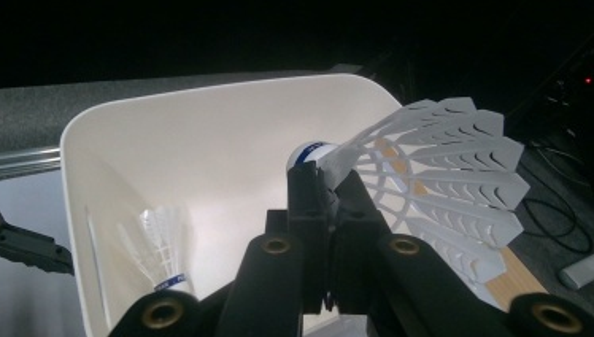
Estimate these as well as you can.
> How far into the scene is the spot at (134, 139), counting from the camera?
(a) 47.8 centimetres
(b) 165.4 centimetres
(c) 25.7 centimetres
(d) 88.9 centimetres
(c) 25.7 centimetres
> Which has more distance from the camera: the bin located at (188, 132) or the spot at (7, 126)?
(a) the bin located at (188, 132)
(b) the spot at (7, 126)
(b) the spot at (7, 126)
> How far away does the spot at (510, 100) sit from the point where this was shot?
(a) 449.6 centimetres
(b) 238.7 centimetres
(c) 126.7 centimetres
(c) 126.7 centimetres
